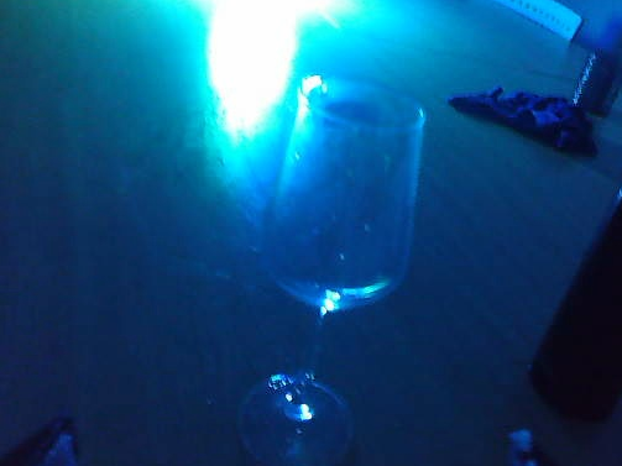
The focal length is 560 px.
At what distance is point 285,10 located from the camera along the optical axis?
123.7 cm

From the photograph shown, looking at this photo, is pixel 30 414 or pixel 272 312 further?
pixel 272 312

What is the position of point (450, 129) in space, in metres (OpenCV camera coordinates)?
(0.209, -0.156, 0.825)

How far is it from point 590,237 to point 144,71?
64.2 centimetres

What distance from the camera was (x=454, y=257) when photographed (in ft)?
1.817

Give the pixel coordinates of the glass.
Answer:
(345, 199)

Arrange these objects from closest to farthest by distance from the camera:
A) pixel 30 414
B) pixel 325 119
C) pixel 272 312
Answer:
pixel 325 119
pixel 30 414
pixel 272 312

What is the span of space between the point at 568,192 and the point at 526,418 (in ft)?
1.319

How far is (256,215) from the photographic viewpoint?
56.5cm

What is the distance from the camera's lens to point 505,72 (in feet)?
3.652

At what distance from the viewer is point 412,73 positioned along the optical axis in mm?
1011

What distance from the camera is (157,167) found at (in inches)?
24.09

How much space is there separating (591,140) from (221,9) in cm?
75.9

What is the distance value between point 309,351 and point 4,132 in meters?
0.431

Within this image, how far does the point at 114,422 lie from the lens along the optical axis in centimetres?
35.9

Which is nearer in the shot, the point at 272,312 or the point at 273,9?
the point at 272,312

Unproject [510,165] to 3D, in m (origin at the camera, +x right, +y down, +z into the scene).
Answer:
(0.272, -0.093, 0.752)

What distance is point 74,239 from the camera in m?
0.497
